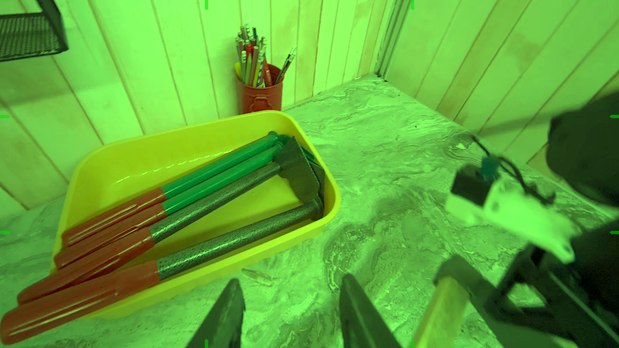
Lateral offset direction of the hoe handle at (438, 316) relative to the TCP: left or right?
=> right
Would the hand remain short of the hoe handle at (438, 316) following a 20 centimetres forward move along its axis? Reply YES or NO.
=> NO
